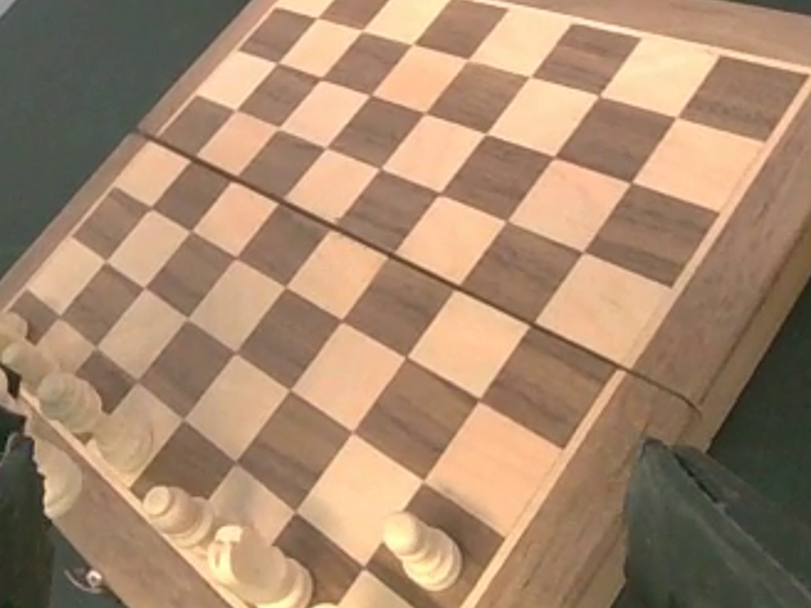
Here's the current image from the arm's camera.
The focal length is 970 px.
(1) What's the sideways correction so the jaws line up with the pale pawn at column 431, row 559? In centimeters, please.
Solution: right by 2.8 cm
(2) What's the sideways correction so the jaws line up with the board at column 463, row 226? In centimeters, please.
Solution: right by 4.7 cm
(3) please estimate depth for the pale pawn at column 431, row 559
In centimeters, please.
Solution: 25.6 cm
(4) Range to the board at column 463, row 226? In centimeters, please.
Solution: 33.7 cm
